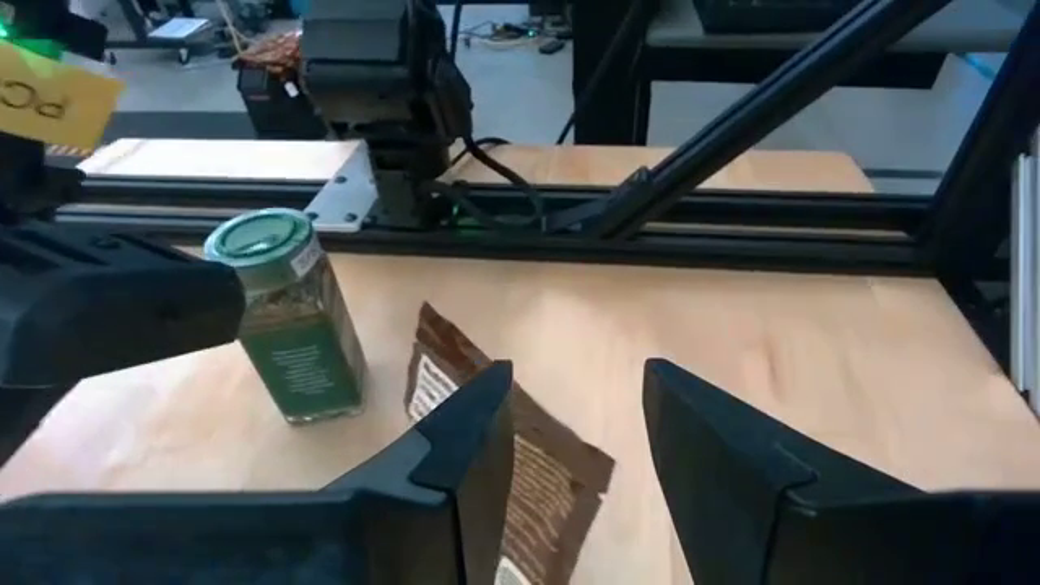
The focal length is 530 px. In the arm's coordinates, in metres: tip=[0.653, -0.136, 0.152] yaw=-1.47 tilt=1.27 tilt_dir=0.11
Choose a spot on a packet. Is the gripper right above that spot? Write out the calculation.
Packet: pixel (561, 468)
Where the gripper would land: (567, 501)
Error right in the image ≈ -0.001 m
Error up in the image ≈ 0.006 m
Image right, in the arm's axes = (cos(yaw), sin(yaw)) = (cos(-1.47), sin(-1.47)) = (0.101, -0.995)
Image up, in the arm's axes = (-sin(yaw), cos(yaw)) = (0.995, 0.101)
Move = error right × image right + error up × image up = -0.001 × (0.101, -0.995) + 0.006 × (0.995, 0.101) = (0.006, 0.002) m
Target = tip + move = (0.653, -0.136) + (0.006, 0.002) = (0.659, -0.134) m
Distance to move = √(0.006² + 0.002²) = 0.006 m
Lined up (within 0.02 m)? 0.006 < 0.02, so yes
